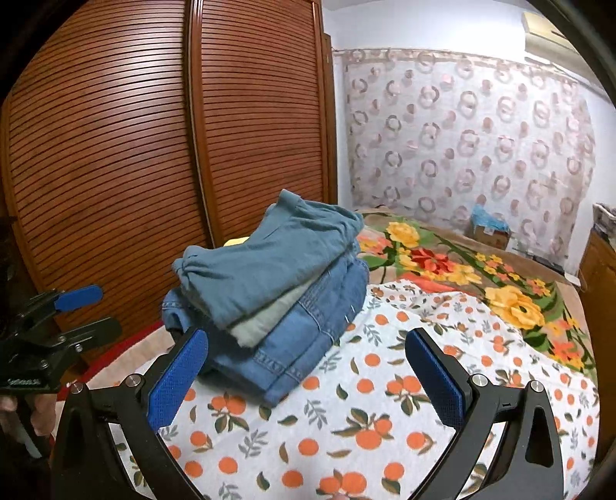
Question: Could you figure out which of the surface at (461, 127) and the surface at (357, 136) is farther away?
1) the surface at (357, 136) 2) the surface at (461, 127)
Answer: 1

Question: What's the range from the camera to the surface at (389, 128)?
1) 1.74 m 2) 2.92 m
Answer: 1

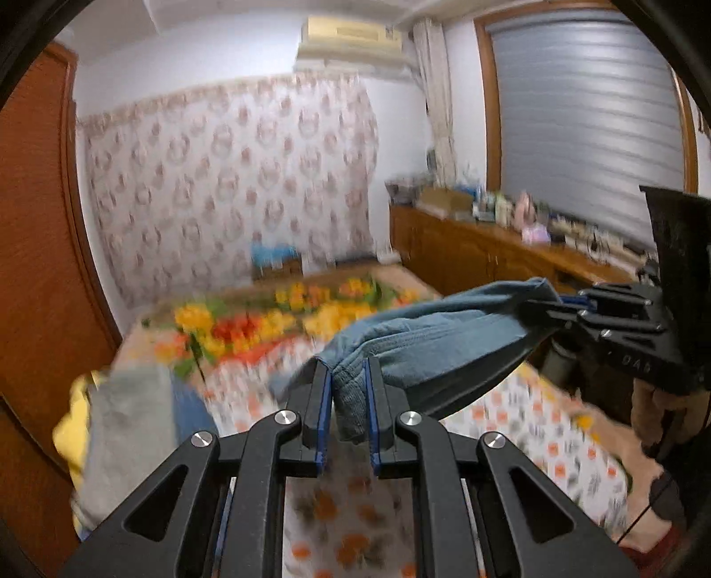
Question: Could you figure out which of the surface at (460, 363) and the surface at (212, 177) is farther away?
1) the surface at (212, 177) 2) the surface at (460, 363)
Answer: 1

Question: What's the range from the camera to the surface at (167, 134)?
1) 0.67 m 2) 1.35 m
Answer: 2

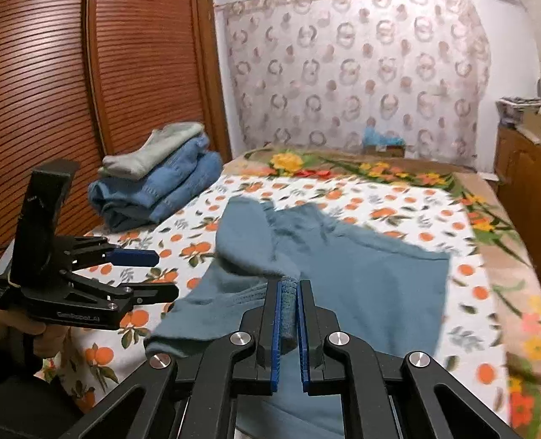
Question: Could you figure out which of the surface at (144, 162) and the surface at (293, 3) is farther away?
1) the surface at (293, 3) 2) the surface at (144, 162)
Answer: 1

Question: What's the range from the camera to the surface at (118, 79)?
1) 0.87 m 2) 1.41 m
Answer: 1

